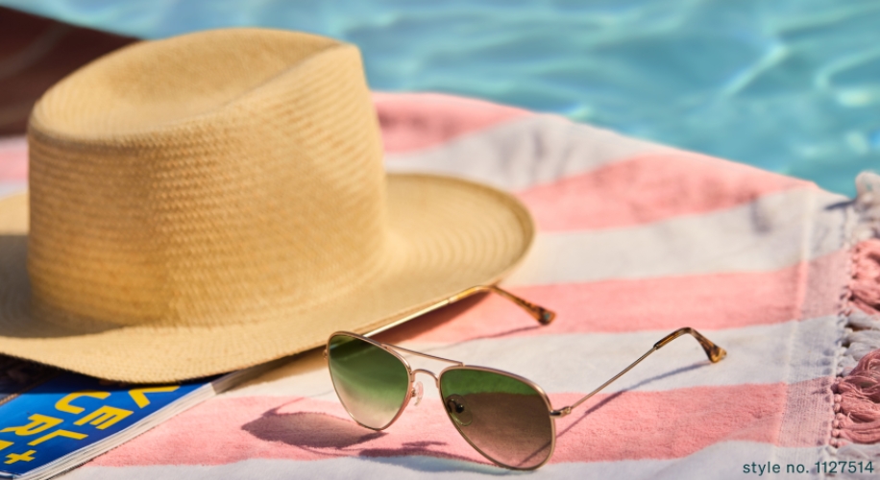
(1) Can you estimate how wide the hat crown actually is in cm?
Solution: Width-wise, the hat crown comes in at 19.2 cm.
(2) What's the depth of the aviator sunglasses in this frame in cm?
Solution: The camera sees the aviator sunglasses at a depth of 57.7 cm.
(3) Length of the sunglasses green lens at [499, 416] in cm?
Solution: The overall length of the sunglasses green lens at [499, 416] works out to 5.9 cm.
